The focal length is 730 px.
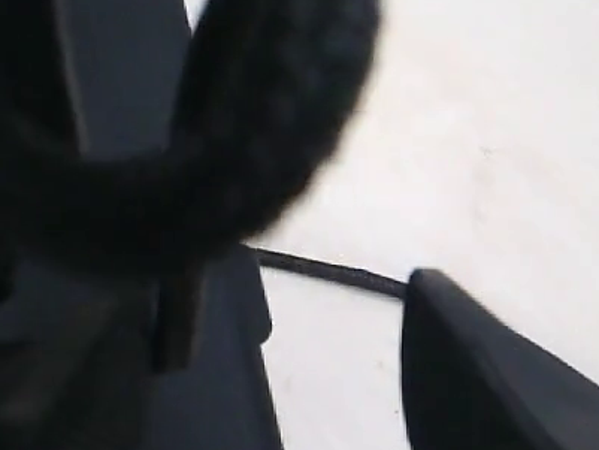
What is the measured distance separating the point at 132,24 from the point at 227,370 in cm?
12.7

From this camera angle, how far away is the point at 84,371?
84mm

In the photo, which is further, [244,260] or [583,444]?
[244,260]

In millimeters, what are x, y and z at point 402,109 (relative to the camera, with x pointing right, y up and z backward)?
(47, 53, -338)

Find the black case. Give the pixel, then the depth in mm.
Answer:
[123,33], 250 mm

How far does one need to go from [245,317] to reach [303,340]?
0.072m

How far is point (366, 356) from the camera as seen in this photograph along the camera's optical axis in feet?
0.920

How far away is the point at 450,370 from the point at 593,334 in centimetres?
22.8

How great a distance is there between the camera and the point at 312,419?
0.265 meters

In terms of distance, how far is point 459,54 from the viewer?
1.185 ft

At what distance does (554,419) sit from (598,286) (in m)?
0.256

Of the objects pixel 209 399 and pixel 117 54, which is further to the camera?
pixel 117 54

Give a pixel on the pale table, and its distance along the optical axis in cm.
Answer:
(526,123), 34.8 cm

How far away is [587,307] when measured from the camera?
1.011 feet

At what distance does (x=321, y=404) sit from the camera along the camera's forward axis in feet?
0.881

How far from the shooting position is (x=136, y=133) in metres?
0.232

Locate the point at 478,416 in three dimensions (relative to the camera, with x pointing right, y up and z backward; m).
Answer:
(0.020, -0.021, -0.088)

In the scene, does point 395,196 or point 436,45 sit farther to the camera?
point 436,45

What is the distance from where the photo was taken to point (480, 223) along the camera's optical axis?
317 mm

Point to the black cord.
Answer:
(287, 48)
